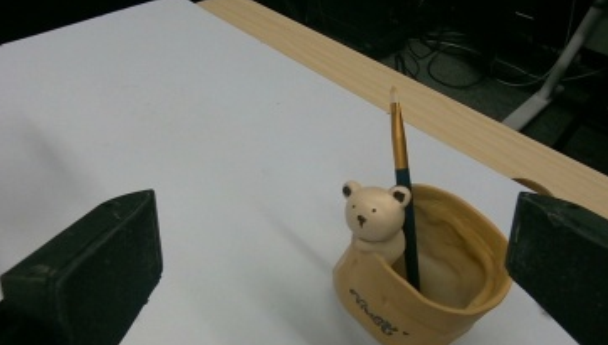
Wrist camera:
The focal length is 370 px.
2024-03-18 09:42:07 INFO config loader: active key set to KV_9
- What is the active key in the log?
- The active key is KV_9.
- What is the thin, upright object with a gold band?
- It is a paintbrush.
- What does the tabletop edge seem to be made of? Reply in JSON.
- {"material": "wood"}
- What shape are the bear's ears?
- The bear's ears are rounded.
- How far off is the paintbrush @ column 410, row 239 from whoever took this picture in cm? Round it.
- I'd say 19 cm.
